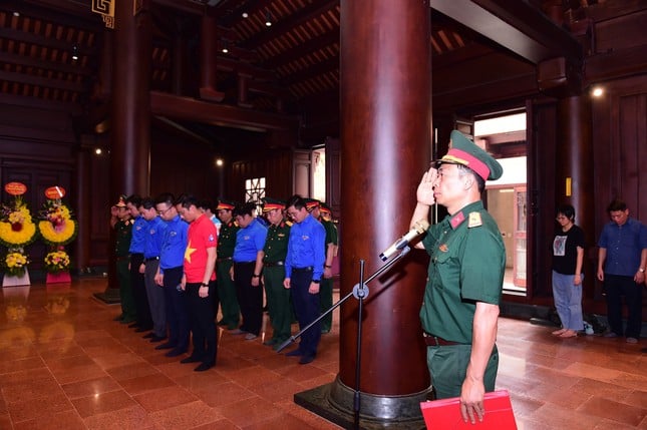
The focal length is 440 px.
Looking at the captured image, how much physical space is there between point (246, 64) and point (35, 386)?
23.3 ft

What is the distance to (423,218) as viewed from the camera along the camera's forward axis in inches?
79.2

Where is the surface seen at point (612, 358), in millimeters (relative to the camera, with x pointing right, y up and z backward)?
(2774, -1377, -4262)

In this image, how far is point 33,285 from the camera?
28.3 feet

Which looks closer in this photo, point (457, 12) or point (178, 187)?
point (457, 12)

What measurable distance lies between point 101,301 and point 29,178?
4.54 meters

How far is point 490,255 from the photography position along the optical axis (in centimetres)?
159

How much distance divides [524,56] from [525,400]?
390cm

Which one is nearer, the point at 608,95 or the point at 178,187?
the point at 608,95

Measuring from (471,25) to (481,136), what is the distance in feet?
15.9

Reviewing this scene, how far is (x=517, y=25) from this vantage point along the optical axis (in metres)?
4.24

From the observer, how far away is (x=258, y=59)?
30.3 ft

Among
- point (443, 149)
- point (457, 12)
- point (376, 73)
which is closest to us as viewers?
point (376, 73)

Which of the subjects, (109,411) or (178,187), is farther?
(178,187)

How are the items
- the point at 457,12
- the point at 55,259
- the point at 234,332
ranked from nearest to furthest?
the point at 457,12 → the point at 234,332 → the point at 55,259

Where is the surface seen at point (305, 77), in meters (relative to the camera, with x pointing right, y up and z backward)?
(-0.36, 2.77, -8.94)

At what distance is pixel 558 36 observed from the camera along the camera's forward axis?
5.00 meters

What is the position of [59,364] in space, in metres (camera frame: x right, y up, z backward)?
(-2.36, -1.34, -3.97)

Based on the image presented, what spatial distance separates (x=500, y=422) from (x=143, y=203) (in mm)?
4278

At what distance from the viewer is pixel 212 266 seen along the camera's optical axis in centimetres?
376

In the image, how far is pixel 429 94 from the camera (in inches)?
110

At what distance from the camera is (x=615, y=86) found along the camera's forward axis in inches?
212

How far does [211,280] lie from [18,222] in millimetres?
6707
